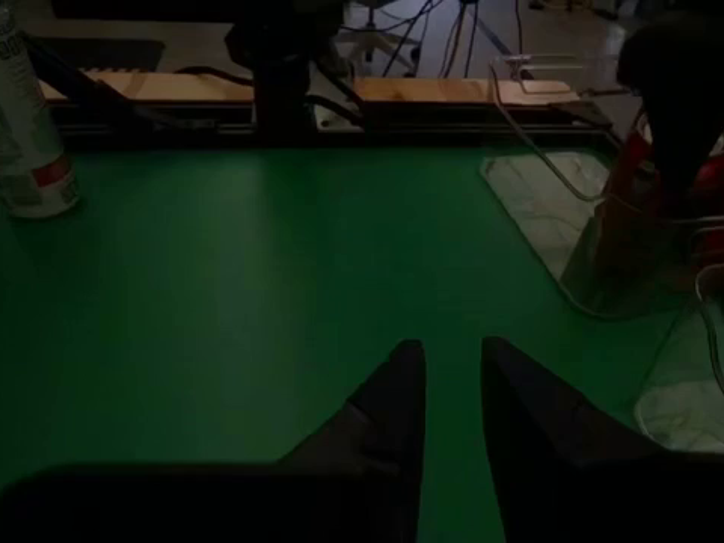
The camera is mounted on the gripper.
Which is at a greater distance from the camera, point (73, 130) or point (709, 305)? Answer in JSON.
Answer:
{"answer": "point (73, 130)"}
Compare the depth of point (554, 184) and point (501, 109). Which is farther? Answer in JSON.
Answer:
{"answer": "point (501, 109)"}
For this image, determine the depth of point (626, 322). (in millimeters) Answer in JSON.
Answer:
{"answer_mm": 362}
Where along the depth axis is point (67, 171), counting from the camera? (in millimeters) Answer in JSON.
Answer:
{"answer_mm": 408}
What's the 3D distance point (67, 171) to point (554, 184)? (in millimeters) Answer in JSON.
Answer:
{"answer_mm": 448}
Find the distance between point (709, 305) and point (501, 109). (in millimeters) Answer in JSON.
Answer:
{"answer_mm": 320}
Distance of point (165, 296) from the lens? (in millimeters) Answer in JSON.
Answer:
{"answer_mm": 360}
